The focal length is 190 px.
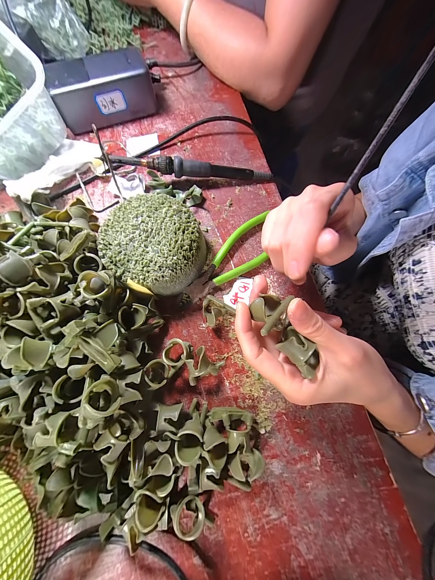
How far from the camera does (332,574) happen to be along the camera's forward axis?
156mm

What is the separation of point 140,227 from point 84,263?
0.243ft

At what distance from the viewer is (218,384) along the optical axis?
0.193m

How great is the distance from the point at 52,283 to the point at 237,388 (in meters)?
0.200

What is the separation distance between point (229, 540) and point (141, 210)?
1.016 ft

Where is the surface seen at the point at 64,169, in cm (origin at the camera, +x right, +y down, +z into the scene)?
(-19.7, -15.6, 24.2)

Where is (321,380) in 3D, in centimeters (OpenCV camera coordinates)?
(7.2, 6.2, 12.9)

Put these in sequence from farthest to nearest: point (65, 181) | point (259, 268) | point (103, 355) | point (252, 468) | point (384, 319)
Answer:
point (384, 319) > point (65, 181) > point (259, 268) > point (252, 468) > point (103, 355)

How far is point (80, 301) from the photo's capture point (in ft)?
0.522

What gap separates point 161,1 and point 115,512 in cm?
61.9

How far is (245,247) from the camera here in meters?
0.234

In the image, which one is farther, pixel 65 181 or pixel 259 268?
pixel 65 181

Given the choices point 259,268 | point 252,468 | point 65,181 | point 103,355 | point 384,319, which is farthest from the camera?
point 384,319

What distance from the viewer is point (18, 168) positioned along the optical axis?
23.1 centimetres

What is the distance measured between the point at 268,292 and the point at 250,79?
0.318 metres

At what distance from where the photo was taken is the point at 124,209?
19.2 centimetres

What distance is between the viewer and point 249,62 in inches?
10.41

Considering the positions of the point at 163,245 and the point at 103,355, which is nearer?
the point at 103,355

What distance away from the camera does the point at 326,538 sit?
0.162m

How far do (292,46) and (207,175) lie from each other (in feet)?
0.668

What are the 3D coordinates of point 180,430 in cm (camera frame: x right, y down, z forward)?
(-3.2, 12.2, 16.3)

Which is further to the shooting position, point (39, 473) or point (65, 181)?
point (65, 181)

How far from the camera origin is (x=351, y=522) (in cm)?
16.5
